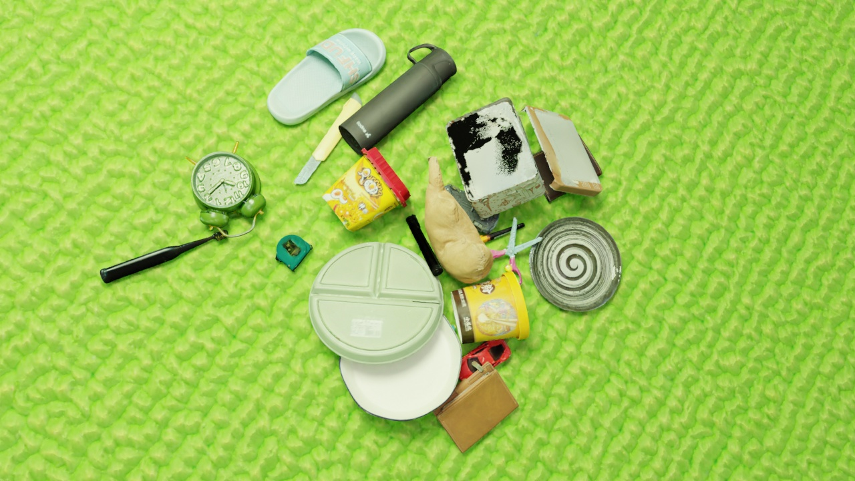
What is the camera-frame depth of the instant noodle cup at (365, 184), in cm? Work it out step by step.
Edge pixels: (336, 215), (394, 171)
Physical size parallel to the image plane ~ 12.7 cm
Apparent size = sqrt((394 - 336)**2 + (215 - 171)**2) = 73 px
Focal length ~ 610 px
Distance from the camera = focal length * physical size / apparent size = 610 * 12.7 / 73 = 106.1 cm
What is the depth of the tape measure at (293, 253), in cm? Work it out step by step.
Edge pixels: (300, 236), (280, 262)
Physical size parallel to the image plane ~ 5.7 cm
Apparent size = sqrt((300 - 280)**2 + (262 - 236)**2) = 33 px
Distance from the camera = focal length * physical size / apparent size = 610 * 5.7 / 33 = 105.4 cm
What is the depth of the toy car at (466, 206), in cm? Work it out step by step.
Edge pixels: (444, 186), (497, 222)
Physical size parallel to the image plane ~ 11.6 cm
Apparent size = sqrt((497 - 444)**2 + (222 - 186)**2) = 64 px
Distance from the camera = focal length * physical size / apparent size = 610 * 11.6 / 64 = 110.6 cm
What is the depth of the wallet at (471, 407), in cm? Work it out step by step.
Edge pixels: (445, 430), (503, 379)
Physical size parallel to the image plane ~ 13.2 cm
Apparent size = sqrt((503 - 445)**2 + (430 - 379)**2) = 77 px
Distance from the camera = focal length * physical size / apparent size = 610 * 13.2 / 77 = 104.6 cm
